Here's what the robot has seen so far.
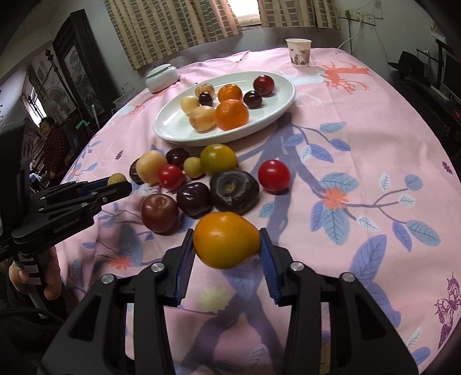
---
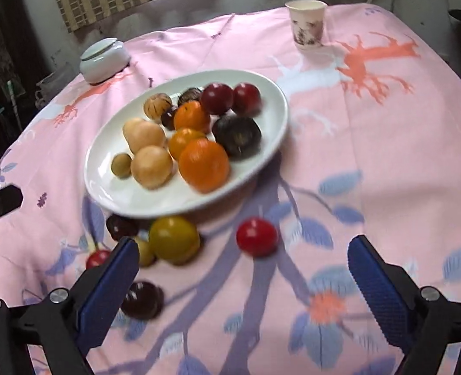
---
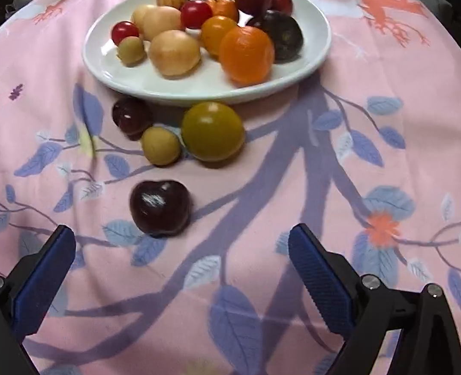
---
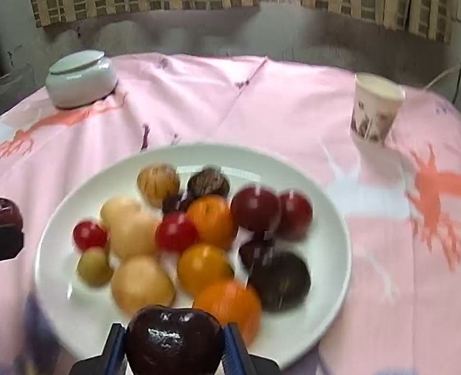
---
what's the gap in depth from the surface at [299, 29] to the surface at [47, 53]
271 mm
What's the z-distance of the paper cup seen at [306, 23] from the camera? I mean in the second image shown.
382 mm
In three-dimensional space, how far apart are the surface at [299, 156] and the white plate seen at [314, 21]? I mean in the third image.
163 mm
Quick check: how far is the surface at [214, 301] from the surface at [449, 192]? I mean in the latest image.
319 mm
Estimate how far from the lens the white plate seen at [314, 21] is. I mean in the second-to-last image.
229 mm
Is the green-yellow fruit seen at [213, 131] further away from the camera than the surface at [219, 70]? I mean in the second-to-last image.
no
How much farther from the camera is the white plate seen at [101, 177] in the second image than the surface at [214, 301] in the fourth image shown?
114 mm
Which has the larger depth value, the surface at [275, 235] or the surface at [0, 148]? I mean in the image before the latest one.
the surface at [0, 148]
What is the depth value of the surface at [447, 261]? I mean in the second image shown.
148 mm
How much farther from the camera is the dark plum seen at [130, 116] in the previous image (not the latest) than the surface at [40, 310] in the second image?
116 mm
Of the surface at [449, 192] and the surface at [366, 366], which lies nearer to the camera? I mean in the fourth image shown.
the surface at [366, 366]
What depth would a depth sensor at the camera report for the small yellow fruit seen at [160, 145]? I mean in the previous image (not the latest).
165 mm
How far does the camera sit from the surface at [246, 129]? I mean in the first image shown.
200 mm
